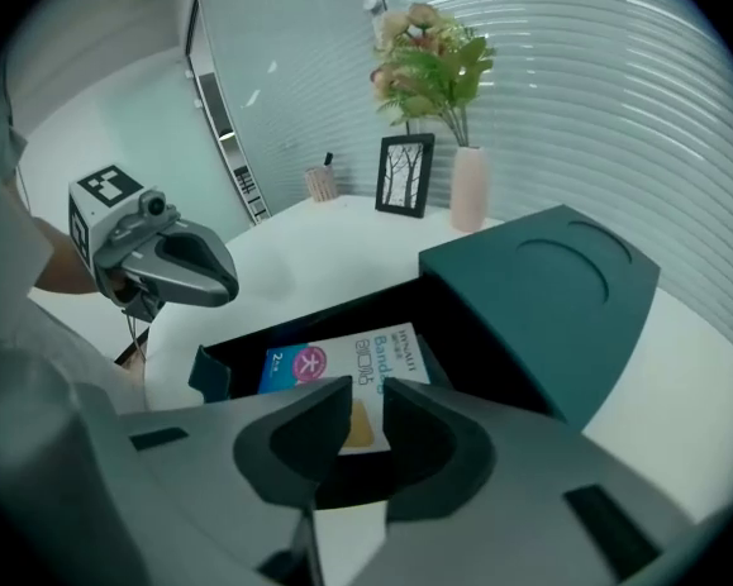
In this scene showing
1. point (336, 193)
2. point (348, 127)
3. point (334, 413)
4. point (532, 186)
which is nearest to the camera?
point (334, 413)

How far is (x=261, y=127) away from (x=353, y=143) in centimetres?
58.3

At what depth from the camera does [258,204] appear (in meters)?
1.950

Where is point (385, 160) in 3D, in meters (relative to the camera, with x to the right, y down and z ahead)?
(0.039, -0.273, 0.340)

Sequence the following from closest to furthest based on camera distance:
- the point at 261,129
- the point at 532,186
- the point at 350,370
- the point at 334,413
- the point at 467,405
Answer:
1. the point at 467,405
2. the point at 334,413
3. the point at 350,370
4. the point at 532,186
5. the point at 261,129

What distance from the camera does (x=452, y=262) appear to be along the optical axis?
13.4cm

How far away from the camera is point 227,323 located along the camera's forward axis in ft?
0.783

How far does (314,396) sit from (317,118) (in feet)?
2.188

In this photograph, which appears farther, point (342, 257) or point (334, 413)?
point (342, 257)

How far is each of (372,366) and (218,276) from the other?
0.494ft

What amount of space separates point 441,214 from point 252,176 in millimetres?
1215

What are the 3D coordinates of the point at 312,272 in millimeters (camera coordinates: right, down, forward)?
(-83, -30, 282)

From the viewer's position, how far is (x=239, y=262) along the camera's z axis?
35.9cm

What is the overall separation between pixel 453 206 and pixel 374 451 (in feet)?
1.042

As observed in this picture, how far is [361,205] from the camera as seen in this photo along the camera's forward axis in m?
0.439

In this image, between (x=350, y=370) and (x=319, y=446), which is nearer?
(x=319, y=446)

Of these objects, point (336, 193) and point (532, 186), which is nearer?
point (532, 186)

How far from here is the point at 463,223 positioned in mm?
270

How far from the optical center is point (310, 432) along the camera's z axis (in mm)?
71

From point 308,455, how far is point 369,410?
5.2 centimetres

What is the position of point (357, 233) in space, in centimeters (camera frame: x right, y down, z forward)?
(-1.6, -10.9, 33.9)

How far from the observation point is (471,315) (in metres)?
0.107

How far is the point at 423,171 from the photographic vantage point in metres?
0.298
